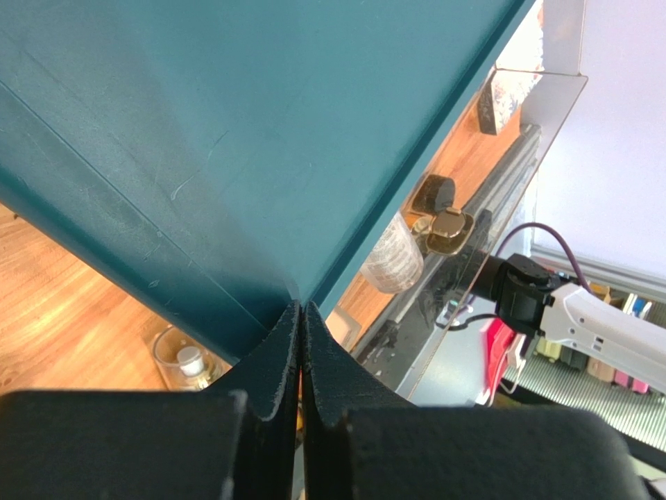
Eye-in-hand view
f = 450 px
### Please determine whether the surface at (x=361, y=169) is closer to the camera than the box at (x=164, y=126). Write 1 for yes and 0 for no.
0

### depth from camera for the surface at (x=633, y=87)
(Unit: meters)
Looks like 0.68 meters.

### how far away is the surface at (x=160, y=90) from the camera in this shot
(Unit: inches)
4 inches.

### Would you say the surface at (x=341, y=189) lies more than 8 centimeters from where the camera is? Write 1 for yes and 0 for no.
1

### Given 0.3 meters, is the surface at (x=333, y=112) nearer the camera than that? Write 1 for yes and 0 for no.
1

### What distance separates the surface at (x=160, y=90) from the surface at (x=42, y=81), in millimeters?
Around 25 millimeters.

